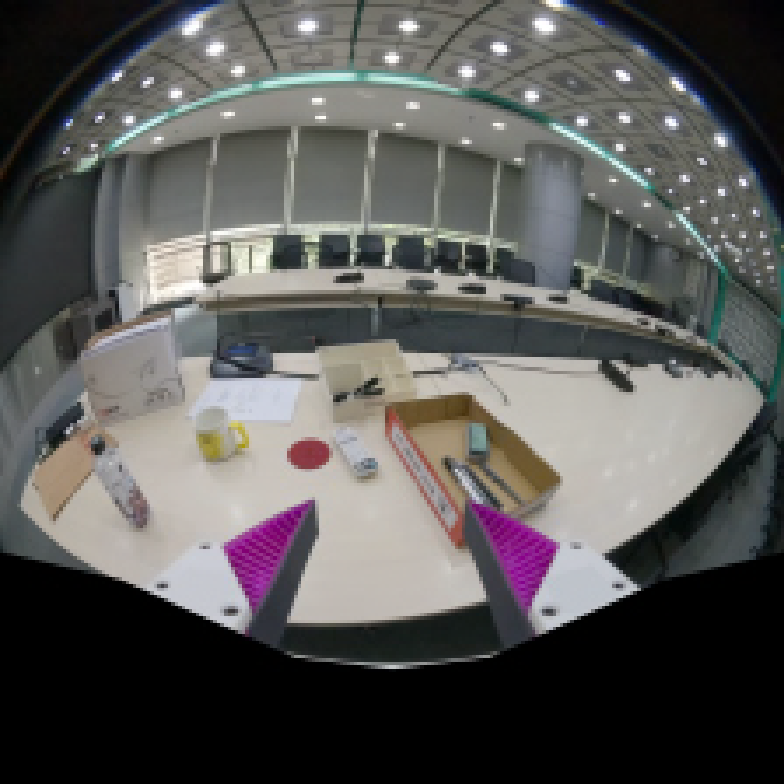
Placing a thin print of this photo face up on a lightbox and looking down, which side would the yellow cup appear on: right or left?

Left.

To slide the yellow cup away from the centre of the photo, which side of it should you push on, right or left?

Right.

